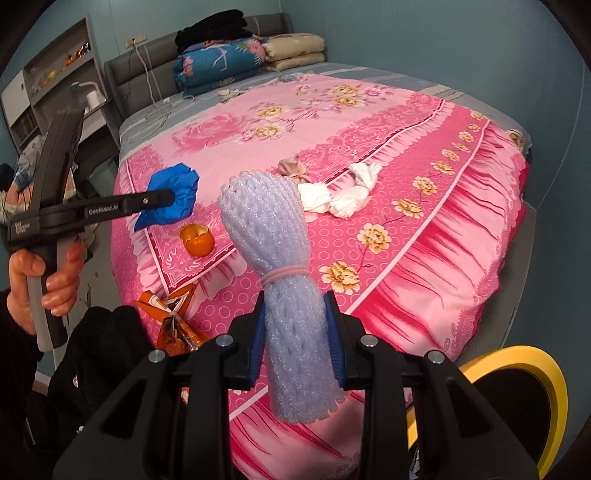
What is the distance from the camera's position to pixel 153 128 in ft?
2.98

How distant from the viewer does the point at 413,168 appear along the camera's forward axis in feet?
1.34

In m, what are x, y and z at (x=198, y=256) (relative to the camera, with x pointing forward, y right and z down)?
(0.321, -0.149, 0.025)

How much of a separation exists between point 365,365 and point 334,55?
7.494 feet

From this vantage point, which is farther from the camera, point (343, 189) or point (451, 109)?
point (451, 109)

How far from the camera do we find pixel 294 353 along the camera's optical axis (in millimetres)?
90

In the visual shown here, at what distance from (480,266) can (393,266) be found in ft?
0.50

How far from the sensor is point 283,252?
0.371 ft

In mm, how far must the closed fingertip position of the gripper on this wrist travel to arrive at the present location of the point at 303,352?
41

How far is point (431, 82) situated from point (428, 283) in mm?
1538

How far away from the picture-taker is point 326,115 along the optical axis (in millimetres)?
619

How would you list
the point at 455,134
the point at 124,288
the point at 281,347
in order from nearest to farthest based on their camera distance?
1. the point at 281,347
2. the point at 124,288
3. the point at 455,134

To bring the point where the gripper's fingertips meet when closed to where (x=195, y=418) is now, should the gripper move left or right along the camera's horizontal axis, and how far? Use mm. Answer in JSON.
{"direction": "left", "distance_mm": 29}

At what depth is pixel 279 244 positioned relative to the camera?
0.374ft

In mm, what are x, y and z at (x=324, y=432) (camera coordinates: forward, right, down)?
(167, 28, 197)

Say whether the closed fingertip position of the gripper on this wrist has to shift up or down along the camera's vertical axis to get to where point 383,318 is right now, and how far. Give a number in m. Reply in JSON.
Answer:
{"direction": "down", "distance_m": 0.054}

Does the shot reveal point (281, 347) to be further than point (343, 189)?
No

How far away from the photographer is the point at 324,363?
0.09m

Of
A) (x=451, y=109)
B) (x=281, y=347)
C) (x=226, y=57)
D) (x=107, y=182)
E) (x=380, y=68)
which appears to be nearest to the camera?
(x=281, y=347)

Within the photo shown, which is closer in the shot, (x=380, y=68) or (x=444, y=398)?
(x=444, y=398)

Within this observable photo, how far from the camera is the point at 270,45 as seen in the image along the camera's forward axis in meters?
1.24

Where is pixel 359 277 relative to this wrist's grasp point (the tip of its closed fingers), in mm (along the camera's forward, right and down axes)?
(149, 78, 12)

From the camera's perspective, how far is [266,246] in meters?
0.11

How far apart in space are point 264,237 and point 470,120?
824 millimetres

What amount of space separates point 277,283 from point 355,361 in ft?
0.17

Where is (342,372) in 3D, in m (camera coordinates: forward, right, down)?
(0.067, 0.015, 0.045)

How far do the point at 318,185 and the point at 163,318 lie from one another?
0.991ft
